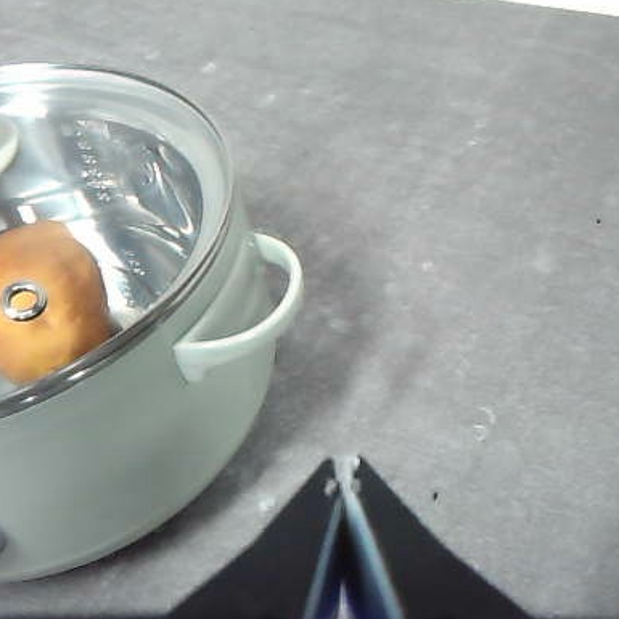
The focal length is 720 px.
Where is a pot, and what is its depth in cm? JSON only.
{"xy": [89, 452], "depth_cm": 28.4}
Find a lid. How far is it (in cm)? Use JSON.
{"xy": [58, 195], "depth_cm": 41.1}
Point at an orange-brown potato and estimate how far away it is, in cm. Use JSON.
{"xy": [58, 317], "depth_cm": 33.4}
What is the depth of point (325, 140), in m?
0.57
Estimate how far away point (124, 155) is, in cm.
39.5
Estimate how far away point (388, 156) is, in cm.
55.6
